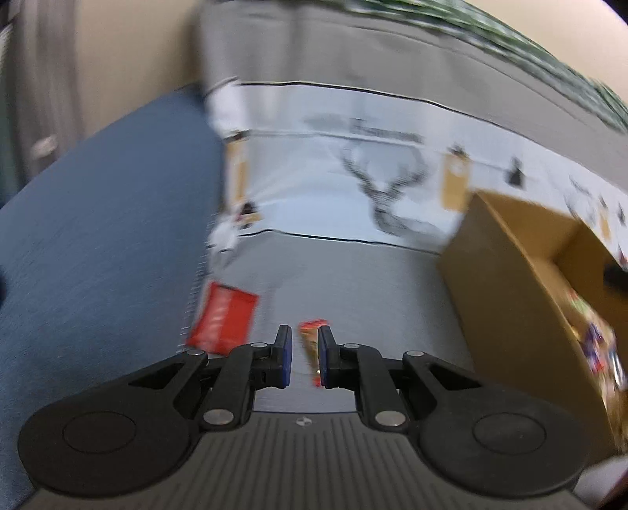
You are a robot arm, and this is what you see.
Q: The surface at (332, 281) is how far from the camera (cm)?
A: 34.9 cm
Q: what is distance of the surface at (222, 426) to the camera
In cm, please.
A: 5.6 cm
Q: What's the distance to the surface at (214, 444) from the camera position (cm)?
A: 4.9 cm
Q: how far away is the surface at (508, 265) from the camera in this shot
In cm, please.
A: 24.6 cm
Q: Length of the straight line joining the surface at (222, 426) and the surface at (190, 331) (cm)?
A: 22.1 cm
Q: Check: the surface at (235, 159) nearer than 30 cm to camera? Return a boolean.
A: false
